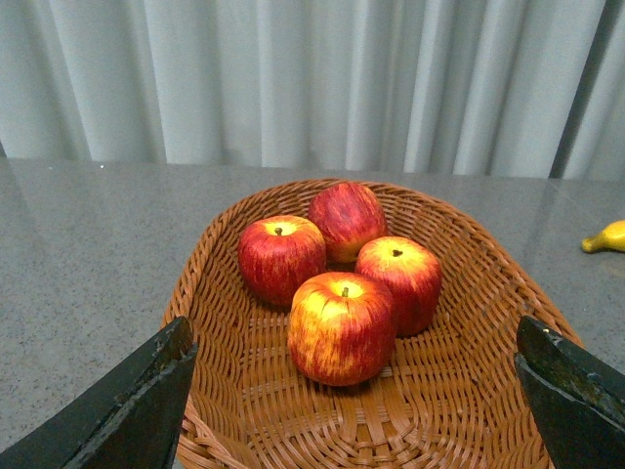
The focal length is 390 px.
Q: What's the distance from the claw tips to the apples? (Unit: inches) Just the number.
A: 5.0
